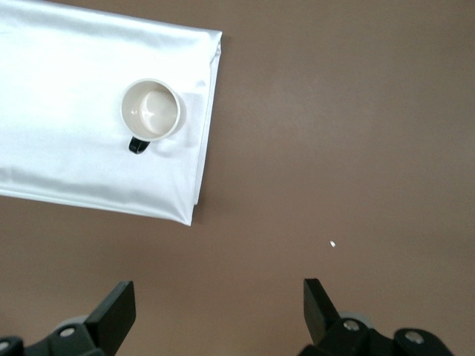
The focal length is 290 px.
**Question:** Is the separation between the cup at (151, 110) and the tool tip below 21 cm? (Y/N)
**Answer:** N.

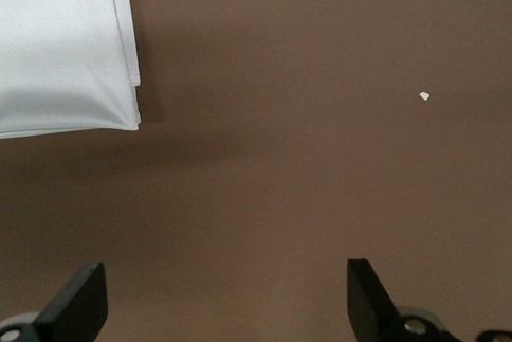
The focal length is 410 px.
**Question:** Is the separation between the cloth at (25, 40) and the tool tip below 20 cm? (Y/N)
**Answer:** N.

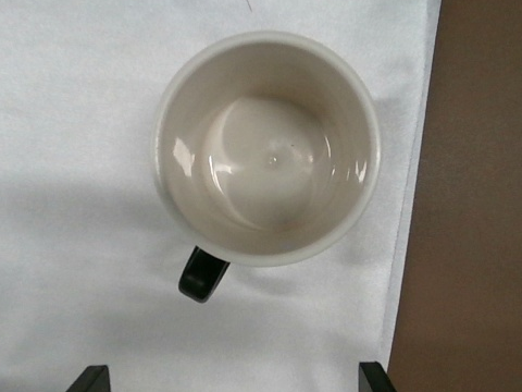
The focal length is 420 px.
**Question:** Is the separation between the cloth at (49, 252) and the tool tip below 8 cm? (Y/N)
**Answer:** N.

